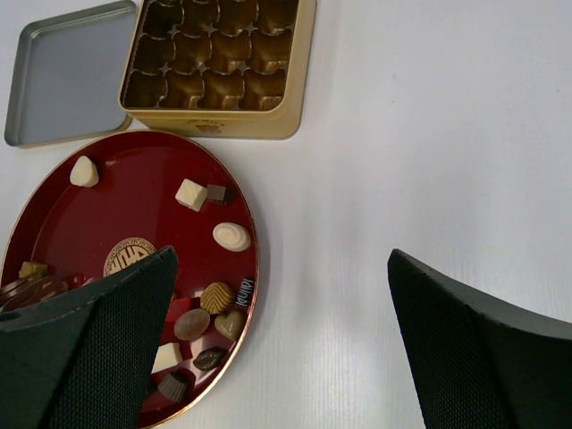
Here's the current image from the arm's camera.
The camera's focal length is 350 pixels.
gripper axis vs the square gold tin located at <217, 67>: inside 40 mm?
no

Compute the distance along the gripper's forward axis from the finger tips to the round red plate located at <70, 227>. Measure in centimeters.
16.4 cm ahead.

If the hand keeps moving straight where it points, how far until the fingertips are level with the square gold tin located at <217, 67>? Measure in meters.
Looks like 0.279 m.

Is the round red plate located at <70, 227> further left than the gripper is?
yes

